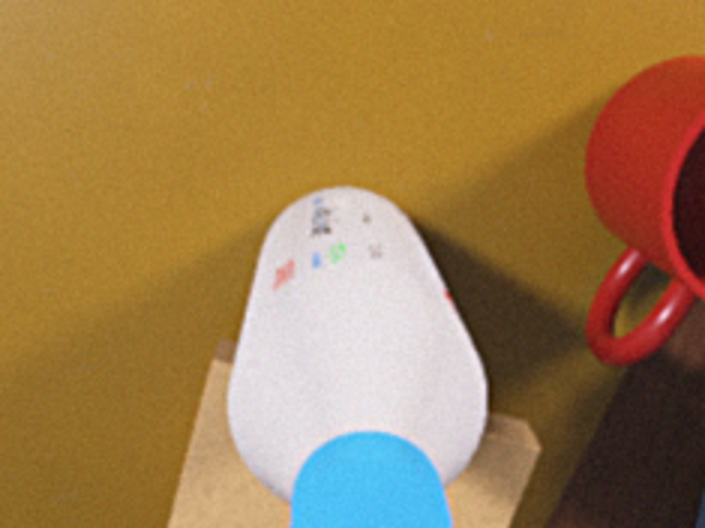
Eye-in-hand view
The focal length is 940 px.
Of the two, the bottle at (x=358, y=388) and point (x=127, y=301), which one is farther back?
Point (x=127, y=301).
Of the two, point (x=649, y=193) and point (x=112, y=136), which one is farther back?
Point (x=112, y=136).
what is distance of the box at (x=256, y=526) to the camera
Approximately 359 mm.
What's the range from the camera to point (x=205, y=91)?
Approximately 346 mm.
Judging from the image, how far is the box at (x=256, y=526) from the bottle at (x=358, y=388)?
Approximately 186 mm.
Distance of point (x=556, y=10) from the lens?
Approximately 344 mm.
